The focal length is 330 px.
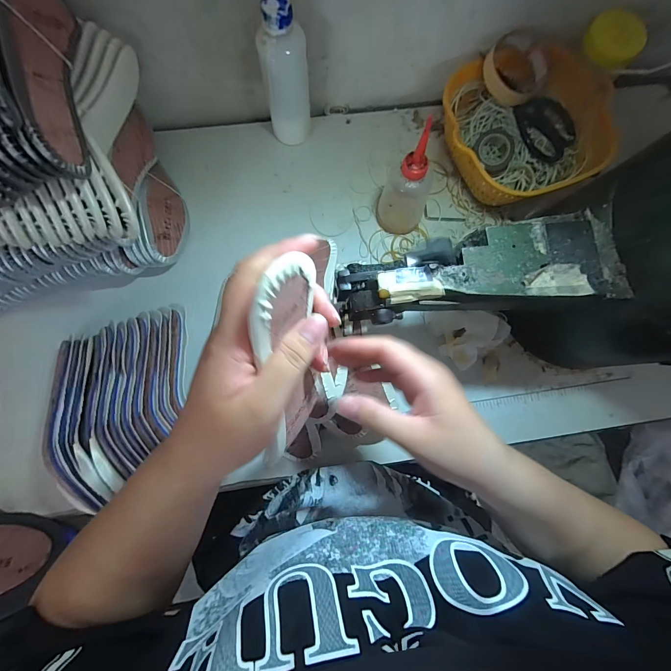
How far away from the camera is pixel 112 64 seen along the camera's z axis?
12.56 inches

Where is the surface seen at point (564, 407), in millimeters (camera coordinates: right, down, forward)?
(324, 102, 460)

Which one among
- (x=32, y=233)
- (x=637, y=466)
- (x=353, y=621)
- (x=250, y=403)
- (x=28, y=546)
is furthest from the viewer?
(x=637, y=466)

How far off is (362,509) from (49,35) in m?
0.479

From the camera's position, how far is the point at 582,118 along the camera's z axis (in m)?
0.452

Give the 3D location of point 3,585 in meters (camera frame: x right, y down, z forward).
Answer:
(-0.375, 0.282, 0.368)

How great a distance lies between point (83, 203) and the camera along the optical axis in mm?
278

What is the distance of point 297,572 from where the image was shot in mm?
220

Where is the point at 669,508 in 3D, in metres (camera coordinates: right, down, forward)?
(1.082, 0.560, 1.054)

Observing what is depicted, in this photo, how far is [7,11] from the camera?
0.714 ft

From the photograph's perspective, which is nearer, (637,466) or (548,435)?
(548,435)

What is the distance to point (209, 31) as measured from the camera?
0.372 meters

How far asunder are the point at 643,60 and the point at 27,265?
871 millimetres

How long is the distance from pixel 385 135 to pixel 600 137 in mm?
290

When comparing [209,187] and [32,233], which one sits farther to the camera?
[209,187]

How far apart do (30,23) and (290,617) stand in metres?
0.437

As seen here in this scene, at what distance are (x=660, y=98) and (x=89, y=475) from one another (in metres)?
0.970

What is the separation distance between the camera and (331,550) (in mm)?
244

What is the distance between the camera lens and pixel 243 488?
1.415 feet

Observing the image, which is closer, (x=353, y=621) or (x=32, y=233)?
(x=353, y=621)

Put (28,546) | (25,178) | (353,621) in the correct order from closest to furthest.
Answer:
(353,621) → (25,178) → (28,546)

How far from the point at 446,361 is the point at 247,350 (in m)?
0.353

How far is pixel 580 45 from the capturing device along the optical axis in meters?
0.434
